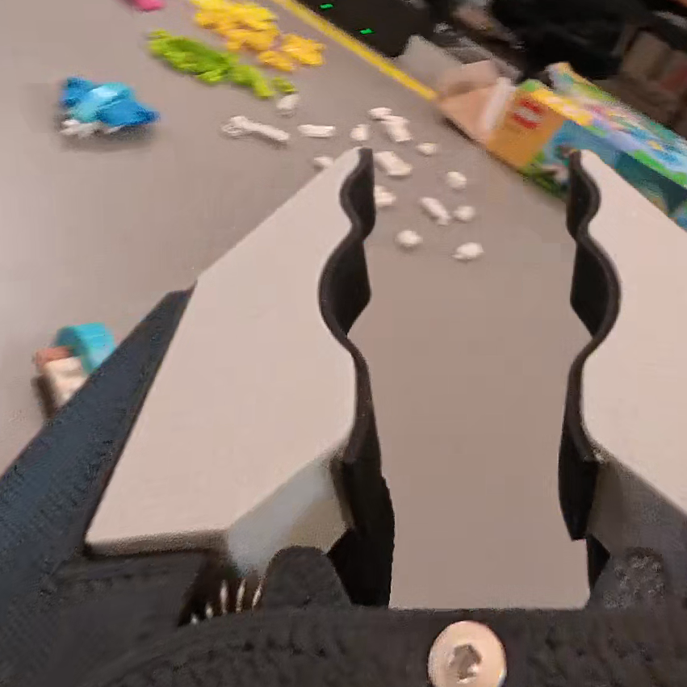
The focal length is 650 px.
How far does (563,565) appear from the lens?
0.758ft

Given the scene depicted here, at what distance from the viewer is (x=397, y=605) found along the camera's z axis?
204mm

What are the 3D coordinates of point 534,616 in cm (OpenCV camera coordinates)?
(1.6, 2.2, 5.7)

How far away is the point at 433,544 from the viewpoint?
8.72 inches

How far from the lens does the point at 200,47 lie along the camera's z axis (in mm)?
423

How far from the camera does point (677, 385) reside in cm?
7.4

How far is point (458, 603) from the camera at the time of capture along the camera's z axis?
209 mm

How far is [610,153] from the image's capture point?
1.481 feet

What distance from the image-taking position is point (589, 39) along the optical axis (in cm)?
226.7

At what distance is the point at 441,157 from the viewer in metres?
0.455
